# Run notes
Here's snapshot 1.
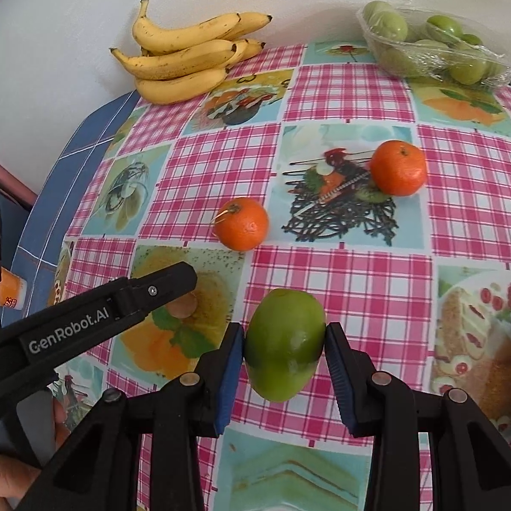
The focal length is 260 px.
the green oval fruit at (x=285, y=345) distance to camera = 10.3 centimeters
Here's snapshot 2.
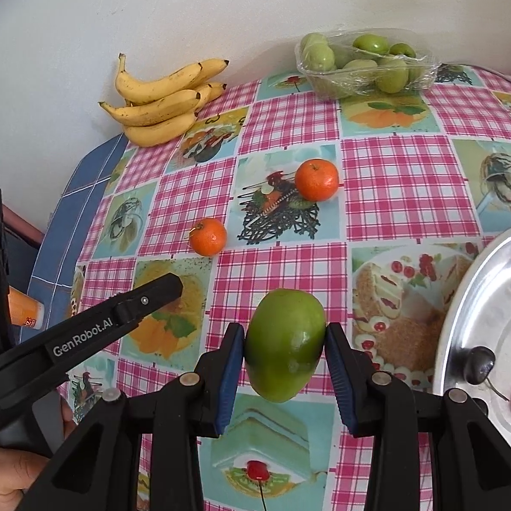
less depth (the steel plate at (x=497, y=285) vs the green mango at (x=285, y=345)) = the green mango
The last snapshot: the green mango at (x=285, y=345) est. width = 3.3 centimeters
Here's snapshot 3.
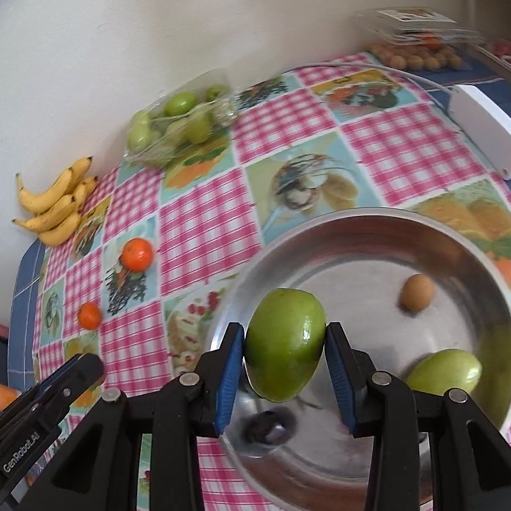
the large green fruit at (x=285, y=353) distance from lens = 10.3 centimeters
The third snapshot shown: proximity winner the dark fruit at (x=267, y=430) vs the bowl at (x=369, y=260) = the dark fruit
